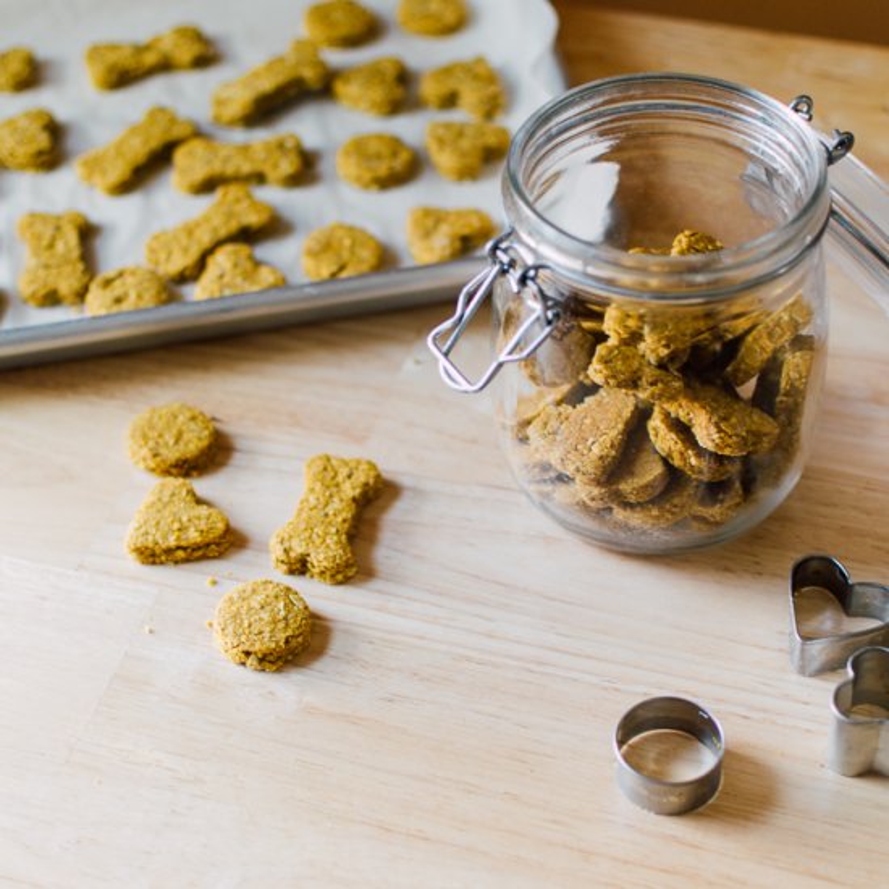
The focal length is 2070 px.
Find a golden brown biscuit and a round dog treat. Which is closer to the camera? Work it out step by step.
Golden brown biscuit: at (207, 233), depth ≈ 75.1 cm
Round dog treat: at (262, 624), depth ≈ 63.0 cm
Comparison: 63.0 < 75.1
Closer: round dog treat
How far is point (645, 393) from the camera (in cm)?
60.2
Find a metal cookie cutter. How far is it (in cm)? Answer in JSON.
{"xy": [660, 786], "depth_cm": 58.7}
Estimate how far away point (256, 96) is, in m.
0.799
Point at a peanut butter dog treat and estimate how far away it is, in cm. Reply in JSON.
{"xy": [238, 164], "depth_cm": 77.8}
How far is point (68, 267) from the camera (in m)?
0.746
